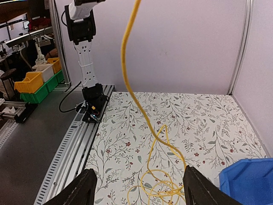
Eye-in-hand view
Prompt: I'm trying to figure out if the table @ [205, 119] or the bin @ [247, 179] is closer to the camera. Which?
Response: The bin, I think.

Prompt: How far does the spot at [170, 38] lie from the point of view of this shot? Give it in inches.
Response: 26.3 in from the camera.

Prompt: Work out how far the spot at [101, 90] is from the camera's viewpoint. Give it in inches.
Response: About 24.0 in.

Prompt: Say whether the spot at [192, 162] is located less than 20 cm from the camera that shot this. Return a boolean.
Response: False

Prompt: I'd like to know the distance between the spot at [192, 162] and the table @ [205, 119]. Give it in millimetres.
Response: About 241 mm, straight-line.

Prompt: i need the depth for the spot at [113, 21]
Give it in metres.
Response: Depth: 0.641 m.

